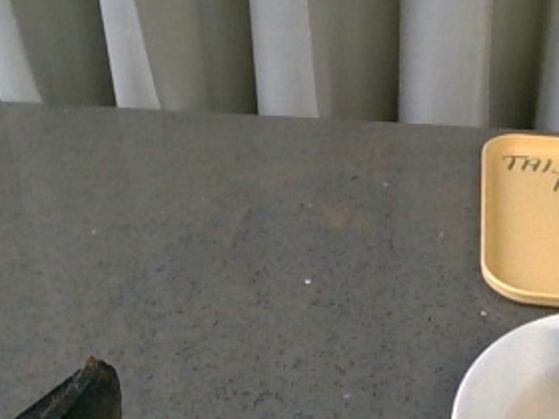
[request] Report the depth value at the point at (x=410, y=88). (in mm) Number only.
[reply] 706
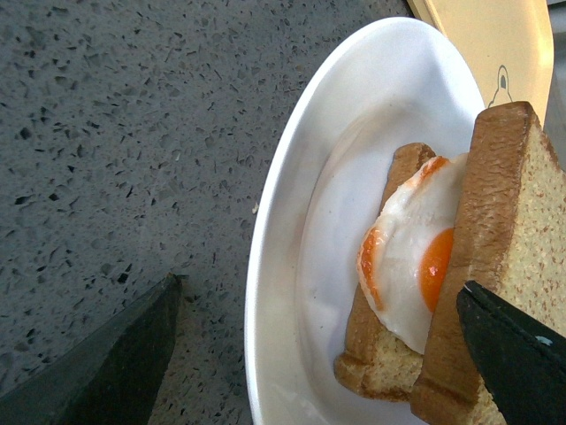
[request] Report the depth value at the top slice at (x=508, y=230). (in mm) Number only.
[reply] 115
